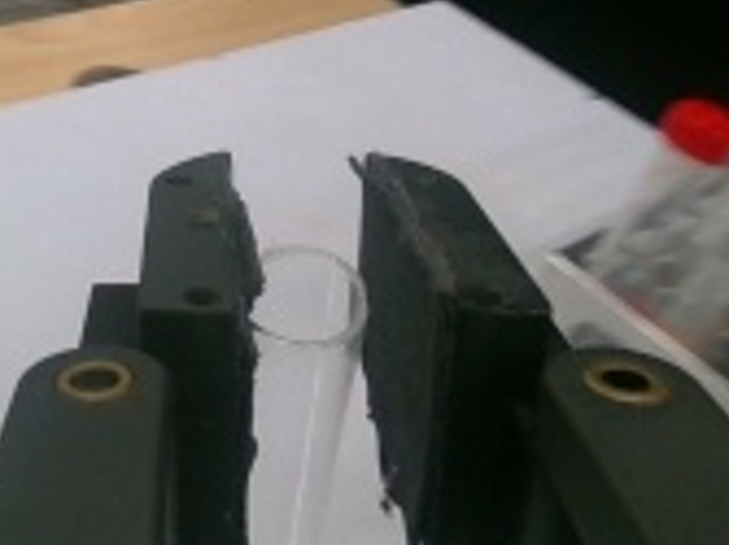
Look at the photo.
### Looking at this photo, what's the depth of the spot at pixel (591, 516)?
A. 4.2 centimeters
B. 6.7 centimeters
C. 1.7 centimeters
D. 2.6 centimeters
B

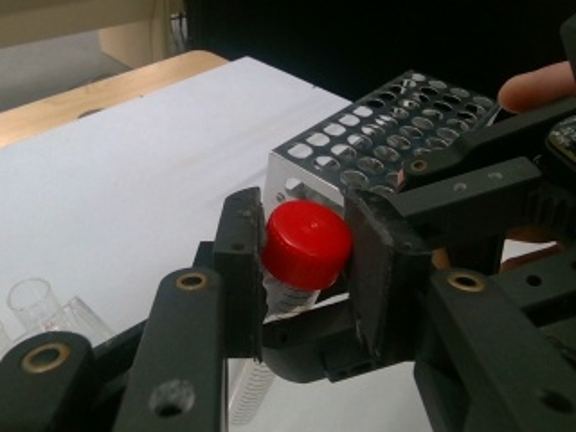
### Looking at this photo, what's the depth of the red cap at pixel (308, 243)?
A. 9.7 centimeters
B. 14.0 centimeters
A

